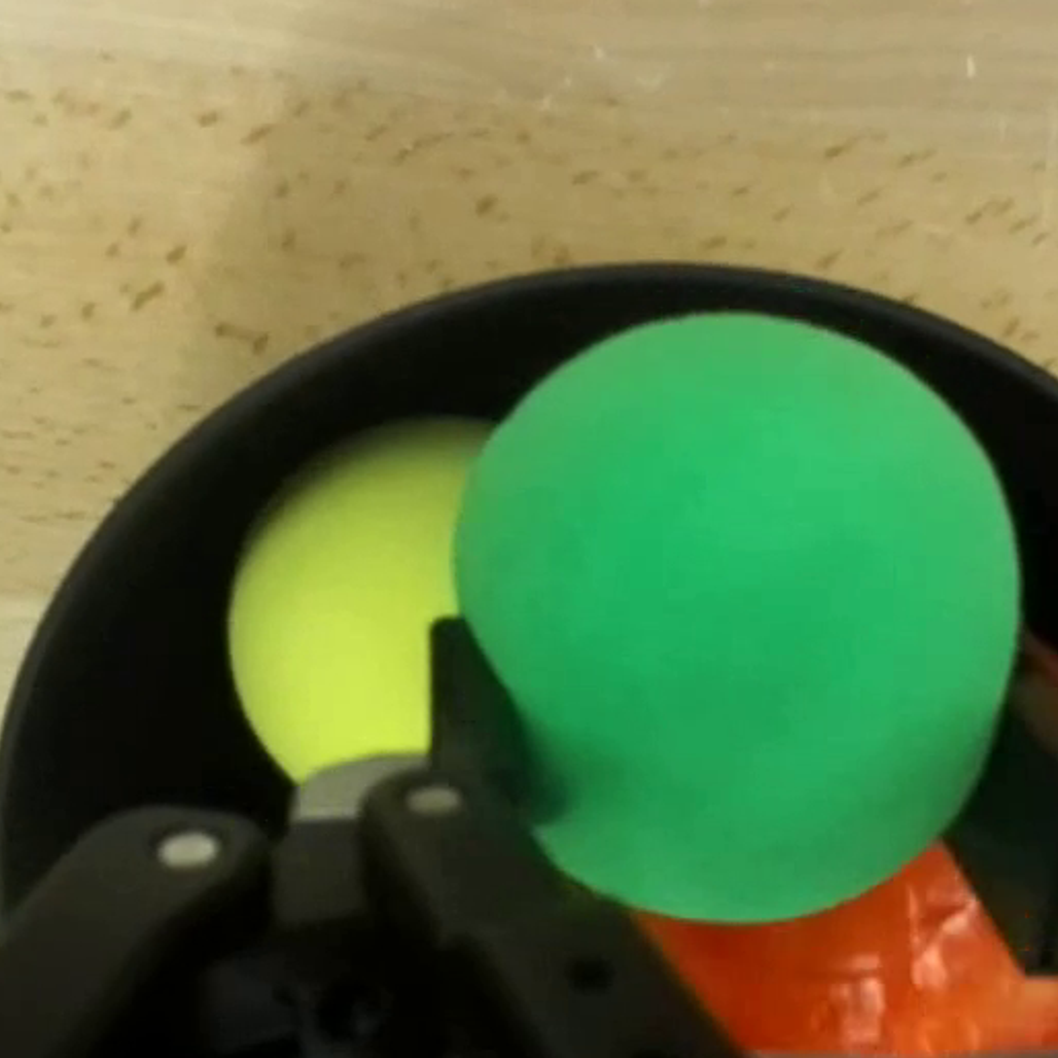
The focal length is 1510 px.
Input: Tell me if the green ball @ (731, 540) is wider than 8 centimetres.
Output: No.
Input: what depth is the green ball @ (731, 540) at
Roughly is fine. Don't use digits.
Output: Fourteen centimetres.
